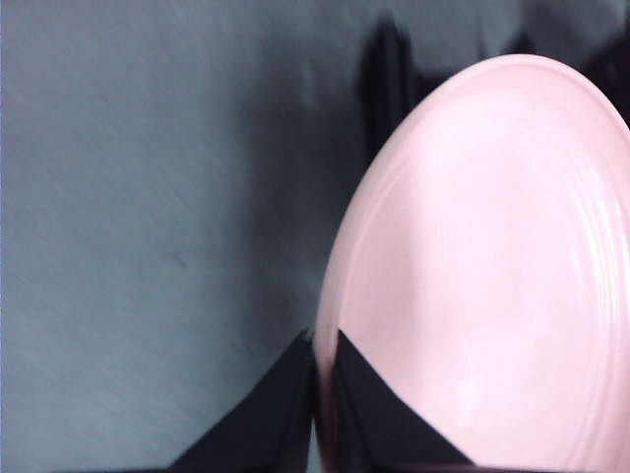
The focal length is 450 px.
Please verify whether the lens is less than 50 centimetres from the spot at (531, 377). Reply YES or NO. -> YES.
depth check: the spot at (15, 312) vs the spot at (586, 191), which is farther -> The spot at (15, 312).
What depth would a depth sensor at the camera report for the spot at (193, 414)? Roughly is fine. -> 29 centimetres.
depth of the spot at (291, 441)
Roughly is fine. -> 8 centimetres.
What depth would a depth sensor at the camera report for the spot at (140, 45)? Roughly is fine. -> 32 centimetres.
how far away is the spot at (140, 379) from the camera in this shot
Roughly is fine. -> 29 centimetres.
